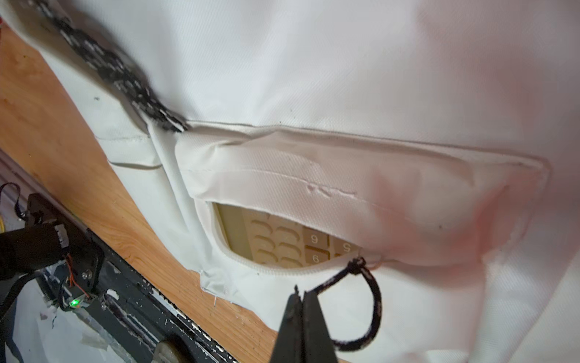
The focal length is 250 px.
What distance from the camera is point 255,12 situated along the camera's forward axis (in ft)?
0.378

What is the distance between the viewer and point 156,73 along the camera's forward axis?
165 mm

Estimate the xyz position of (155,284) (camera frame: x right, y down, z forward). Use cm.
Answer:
(-17.9, 12.8, 35.0)

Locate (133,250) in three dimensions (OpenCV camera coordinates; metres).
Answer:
(-0.215, 0.088, 0.361)

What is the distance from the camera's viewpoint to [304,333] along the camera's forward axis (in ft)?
0.244

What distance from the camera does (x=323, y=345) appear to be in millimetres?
70

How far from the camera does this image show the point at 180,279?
328 millimetres

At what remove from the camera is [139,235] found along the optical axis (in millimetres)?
353

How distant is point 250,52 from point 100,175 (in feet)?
1.178

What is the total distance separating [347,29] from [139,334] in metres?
0.447

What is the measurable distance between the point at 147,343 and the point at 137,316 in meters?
0.037

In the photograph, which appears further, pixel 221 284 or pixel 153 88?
pixel 221 284

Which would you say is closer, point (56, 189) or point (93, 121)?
point (93, 121)

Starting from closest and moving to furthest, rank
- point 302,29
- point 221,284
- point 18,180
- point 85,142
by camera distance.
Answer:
point 302,29, point 221,284, point 85,142, point 18,180

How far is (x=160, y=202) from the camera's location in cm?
23.6

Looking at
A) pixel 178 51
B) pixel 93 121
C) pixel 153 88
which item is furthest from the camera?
pixel 93 121

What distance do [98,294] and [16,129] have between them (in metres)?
0.325

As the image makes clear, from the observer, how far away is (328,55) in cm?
11.4

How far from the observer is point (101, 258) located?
0.396m

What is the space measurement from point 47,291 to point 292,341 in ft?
1.900

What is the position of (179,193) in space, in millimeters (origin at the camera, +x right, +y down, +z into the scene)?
(-93, 8, 217)

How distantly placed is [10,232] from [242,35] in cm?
47.4

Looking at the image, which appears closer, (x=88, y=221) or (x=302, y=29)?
(x=302, y=29)
